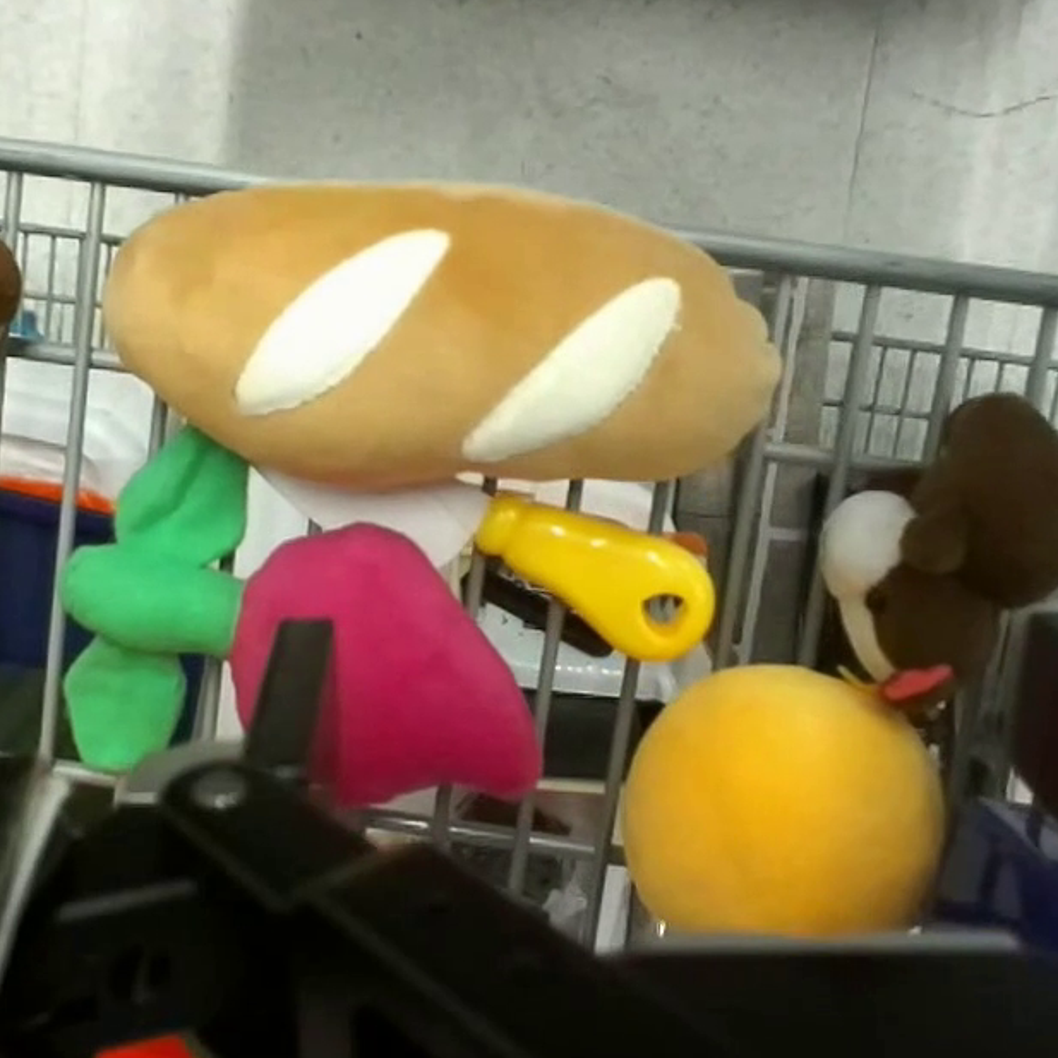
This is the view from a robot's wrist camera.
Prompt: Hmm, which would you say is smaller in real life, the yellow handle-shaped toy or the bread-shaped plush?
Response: yellow handle-shaped toy

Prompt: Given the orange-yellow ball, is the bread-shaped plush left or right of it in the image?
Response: left

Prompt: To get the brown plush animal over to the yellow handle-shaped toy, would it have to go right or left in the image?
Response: left

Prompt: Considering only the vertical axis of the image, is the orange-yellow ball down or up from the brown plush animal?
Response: down

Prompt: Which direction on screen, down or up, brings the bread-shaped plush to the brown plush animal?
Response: down

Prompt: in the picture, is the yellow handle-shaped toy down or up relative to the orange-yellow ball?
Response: up

